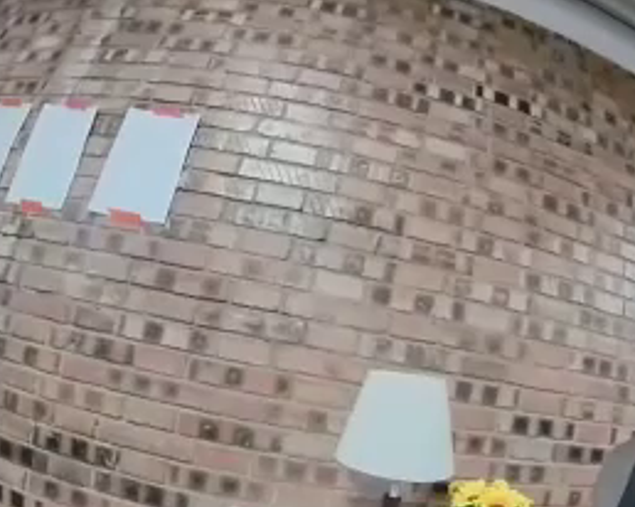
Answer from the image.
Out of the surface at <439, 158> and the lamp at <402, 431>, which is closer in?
The lamp at <402, 431>.
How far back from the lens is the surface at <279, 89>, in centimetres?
About 99.0 cm.
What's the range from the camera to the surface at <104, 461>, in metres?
About 0.712 m.
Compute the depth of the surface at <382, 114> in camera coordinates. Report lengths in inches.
About 38.4 in.
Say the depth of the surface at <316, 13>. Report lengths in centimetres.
About 107.9 cm.
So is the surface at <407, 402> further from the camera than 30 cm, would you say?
Yep.
